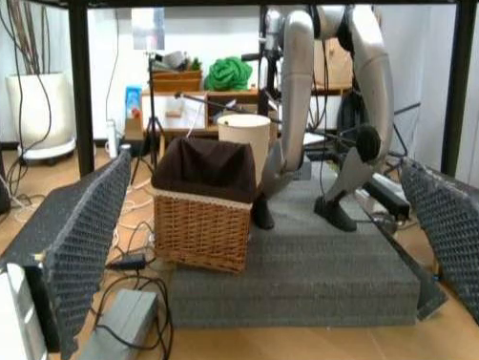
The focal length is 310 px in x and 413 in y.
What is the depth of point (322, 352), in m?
0.877
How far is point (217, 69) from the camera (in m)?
2.300
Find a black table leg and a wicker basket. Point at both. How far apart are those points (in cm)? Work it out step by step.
Black table leg: at (77, 12), depth ≈ 83.3 cm
Wicker basket: at (200, 230), depth ≈ 95.8 cm
Offset across the image ≈ 56.6 cm
Depth offset = 95.8 - 83.3 = 12.5 cm
Total distance = sqrt(offset across the image^2 + depth offset^2) = sqrt(56.6^2 + 12.5^2) = 58.0 cm
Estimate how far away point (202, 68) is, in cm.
255.2
